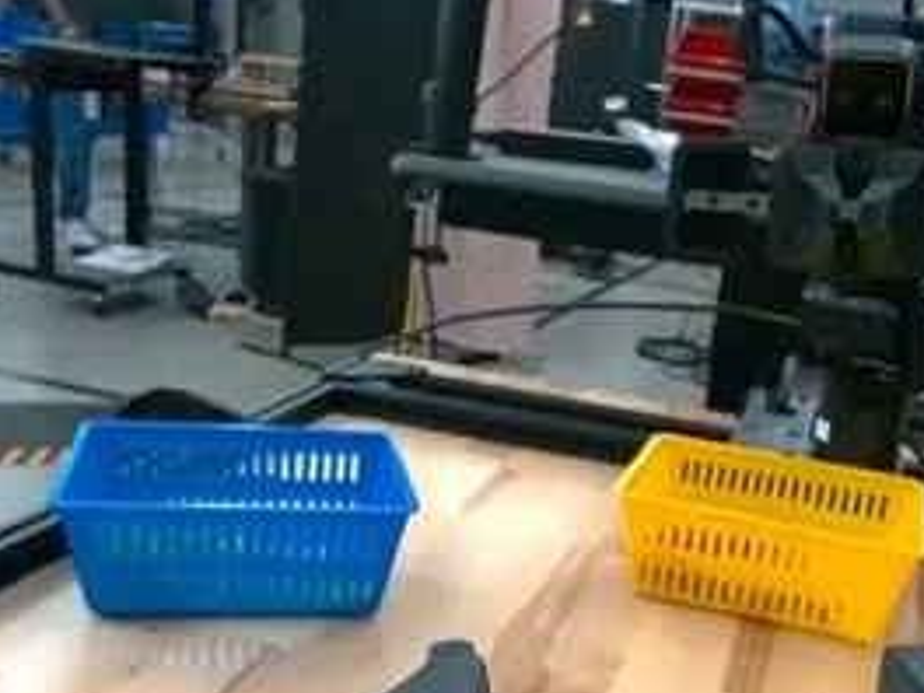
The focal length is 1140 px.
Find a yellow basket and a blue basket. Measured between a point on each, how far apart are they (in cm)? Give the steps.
Yellow basket: at (775, 537), depth: about 53.8 cm
Blue basket: at (232, 519), depth: about 47.5 cm
Difference in the image plane: about 23.8 cm
Depth difference = 53.8 - 47.5 = 6.3 cm
Total distance = sqrt(difference in the image plane^2 + depth difference^2) = sqrt(23.8^2 + 6.3^2) = 24.6 cm
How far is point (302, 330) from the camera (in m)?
3.75
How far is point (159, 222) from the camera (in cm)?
507.6
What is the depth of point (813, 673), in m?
0.52
